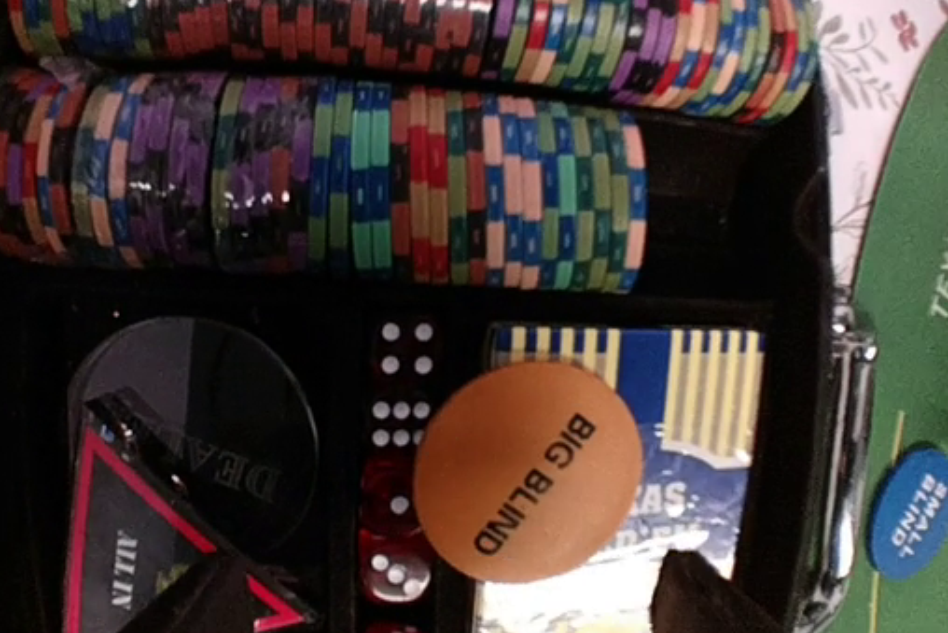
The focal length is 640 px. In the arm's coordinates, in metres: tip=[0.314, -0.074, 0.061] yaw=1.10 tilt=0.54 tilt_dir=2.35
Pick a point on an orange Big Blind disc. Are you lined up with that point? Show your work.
Orange Big Blind disc: at (527, 469)
Spot straight below the gripper: (430, 535)
Offset right in the image ≈ 0.019 m
Offset up in the image ≈ 0.013 m
Image right, in the arm's axes = (cos(yaw), sin(yaw)) = (cos(1.10), sin(1.10)) = (0.454, 0.891)
Image up, in the arm's axes = (-sin(yaw), cos(yaw)) = (-0.891, 0.454)
Move = offset right · image right + offset up · image up = 0.019 · (0.454, 0.891) + 0.013 · (-0.891, 0.454) = (-0.003, 0.023) m
Goal = tip + move = (0.314, -0.074) + (-0.003, 0.023) = (0.311, -0.051) m
Distance to move = √((-0.003)² + 0.023²) = 0.023 m
Lined up (within 0.02 m)? 0.023 ≥ 0.02, so no
